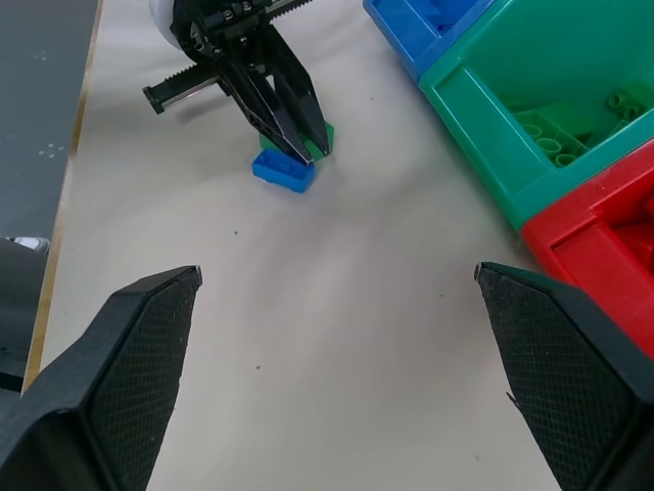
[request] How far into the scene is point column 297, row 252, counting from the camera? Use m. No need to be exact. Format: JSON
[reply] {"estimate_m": 0.21}
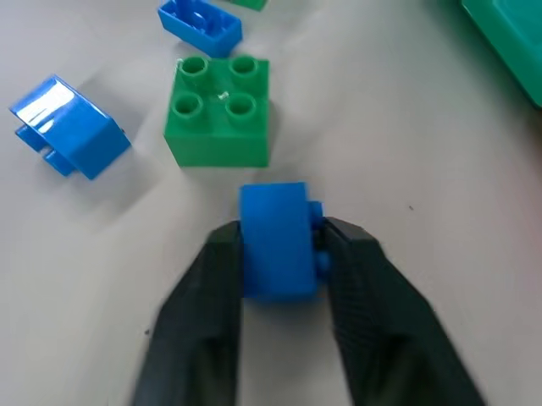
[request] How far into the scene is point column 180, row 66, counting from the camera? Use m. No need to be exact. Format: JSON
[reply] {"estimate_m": 0.10}
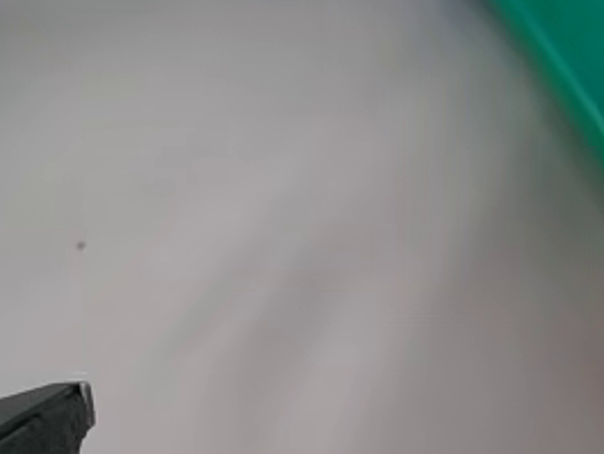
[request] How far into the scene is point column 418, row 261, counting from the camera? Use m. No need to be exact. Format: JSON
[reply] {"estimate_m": 0.23}
